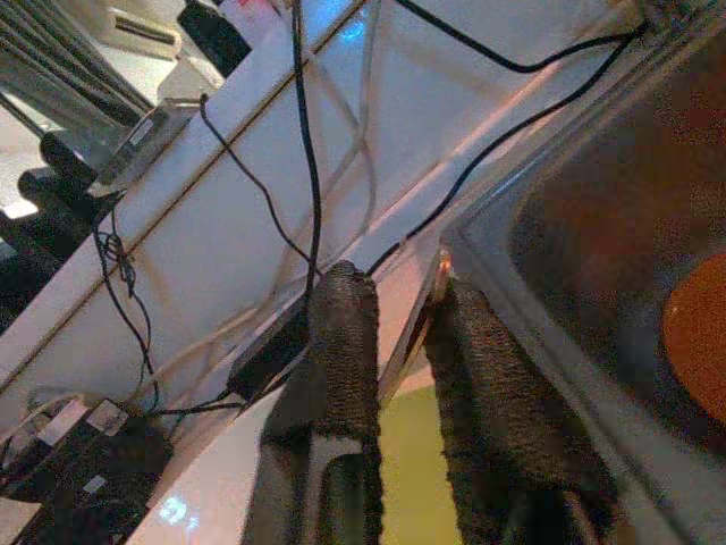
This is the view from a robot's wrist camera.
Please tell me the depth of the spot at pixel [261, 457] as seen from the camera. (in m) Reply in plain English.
Somewhere near 0.061 metres.
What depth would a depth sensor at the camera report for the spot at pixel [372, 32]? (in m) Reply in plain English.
Its depth is about 0.404 metres.
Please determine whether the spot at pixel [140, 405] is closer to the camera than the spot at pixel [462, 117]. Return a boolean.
false
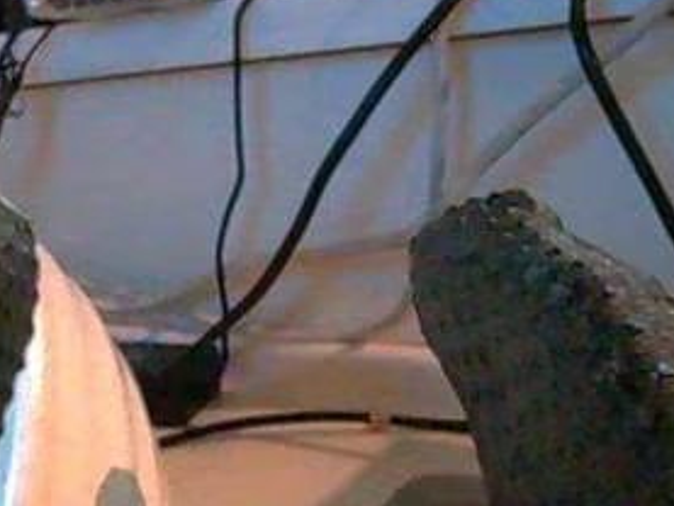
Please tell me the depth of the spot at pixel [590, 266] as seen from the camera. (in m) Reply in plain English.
Somewhere near 0.086 metres.
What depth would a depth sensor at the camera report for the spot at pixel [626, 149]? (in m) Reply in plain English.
Its depth is about 0.401 metres.
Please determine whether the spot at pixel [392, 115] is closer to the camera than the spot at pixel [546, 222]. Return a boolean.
false
